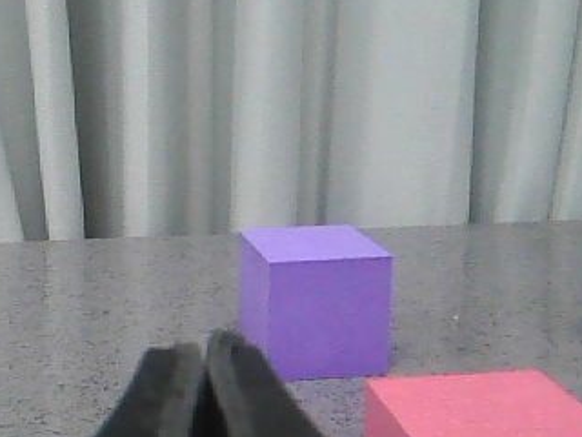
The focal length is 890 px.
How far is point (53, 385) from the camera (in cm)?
42.3
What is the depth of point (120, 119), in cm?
68.0
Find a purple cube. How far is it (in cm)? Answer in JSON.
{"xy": [313, 283], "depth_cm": 41.5}
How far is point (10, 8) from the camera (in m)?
0.649
